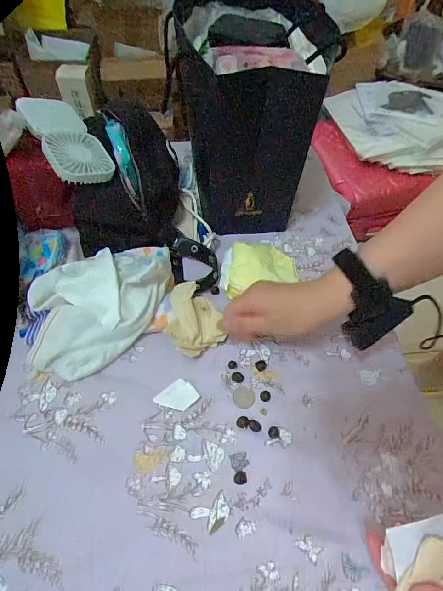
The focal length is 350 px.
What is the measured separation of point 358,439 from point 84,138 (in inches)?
18.85

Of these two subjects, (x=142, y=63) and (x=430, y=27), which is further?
(x=430, y=27)

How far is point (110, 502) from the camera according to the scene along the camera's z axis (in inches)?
12.86

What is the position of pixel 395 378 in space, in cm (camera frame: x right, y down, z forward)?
(20.8, 10.0, 41.7)

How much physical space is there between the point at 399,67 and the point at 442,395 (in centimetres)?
99.7

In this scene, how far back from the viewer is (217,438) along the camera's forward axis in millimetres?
365

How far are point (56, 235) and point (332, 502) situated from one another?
1.466 ft

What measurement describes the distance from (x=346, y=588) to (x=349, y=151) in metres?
1.003

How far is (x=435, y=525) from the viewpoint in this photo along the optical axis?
23.5 cm

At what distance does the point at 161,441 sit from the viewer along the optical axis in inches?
14.16

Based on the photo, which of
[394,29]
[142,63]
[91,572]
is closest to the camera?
[91,572]

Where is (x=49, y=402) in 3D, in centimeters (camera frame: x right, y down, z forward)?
(-18.5, 11.5, 37.4)

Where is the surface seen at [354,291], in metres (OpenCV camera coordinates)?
(0.131, -0.004, 0.344)

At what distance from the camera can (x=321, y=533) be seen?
1.063 feet

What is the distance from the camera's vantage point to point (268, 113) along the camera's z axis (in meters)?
0.411

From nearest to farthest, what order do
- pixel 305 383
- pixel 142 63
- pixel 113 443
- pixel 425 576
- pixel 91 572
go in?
pixel 425 576, pixel 91 572, pixel 113 443, pixel 305 383, pixel 142 63

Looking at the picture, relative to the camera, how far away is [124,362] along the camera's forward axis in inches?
15.85

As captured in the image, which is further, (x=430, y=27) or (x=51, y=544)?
(x=430, y=27)

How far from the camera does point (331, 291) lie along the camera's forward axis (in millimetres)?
356

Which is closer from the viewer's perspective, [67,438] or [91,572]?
[91,572]

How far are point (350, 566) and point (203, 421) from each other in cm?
18.3

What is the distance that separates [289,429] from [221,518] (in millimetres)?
108

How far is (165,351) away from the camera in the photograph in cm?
41.3
